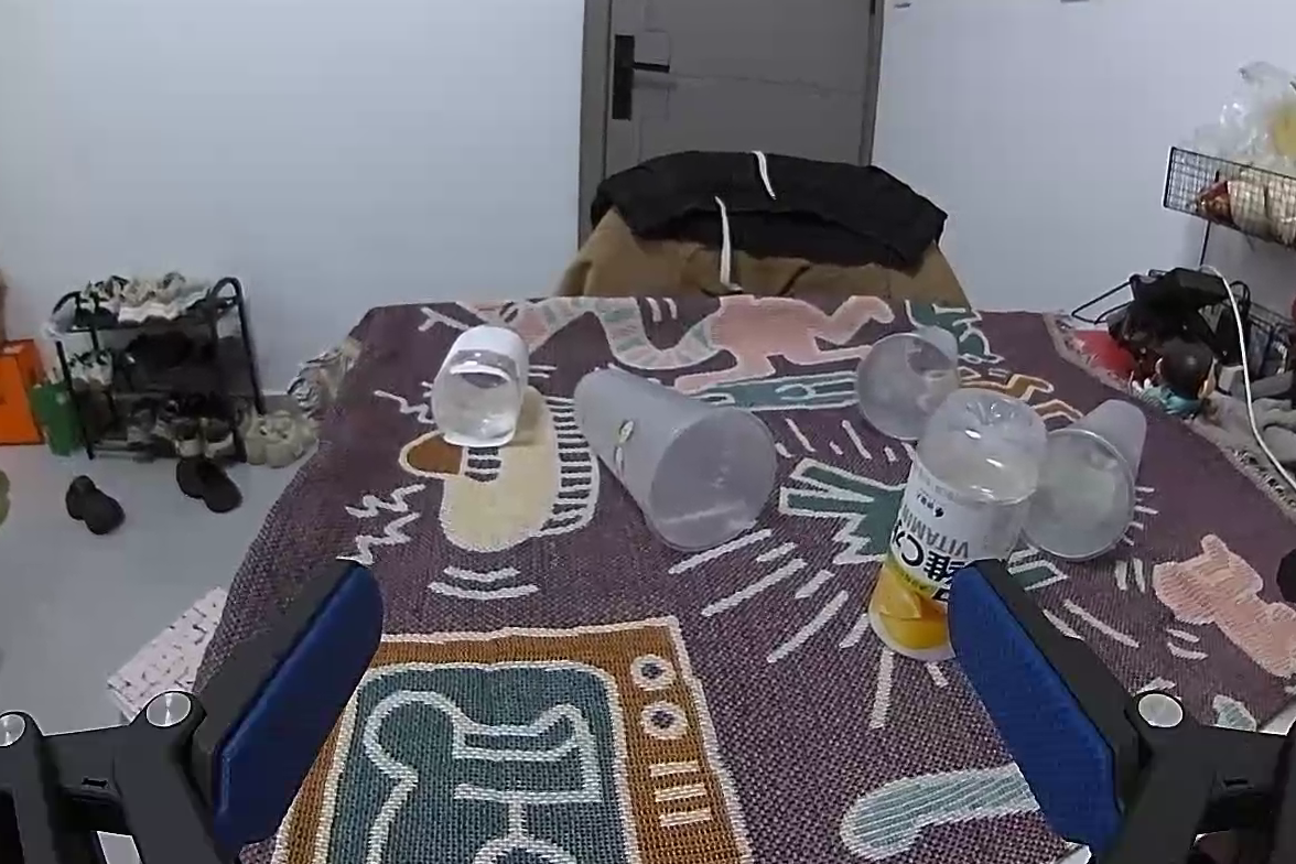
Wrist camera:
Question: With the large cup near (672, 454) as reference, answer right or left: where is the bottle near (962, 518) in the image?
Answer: right

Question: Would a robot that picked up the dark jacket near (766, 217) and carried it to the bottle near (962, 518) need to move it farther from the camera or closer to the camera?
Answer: closer

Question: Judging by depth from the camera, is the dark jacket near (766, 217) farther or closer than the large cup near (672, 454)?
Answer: farther

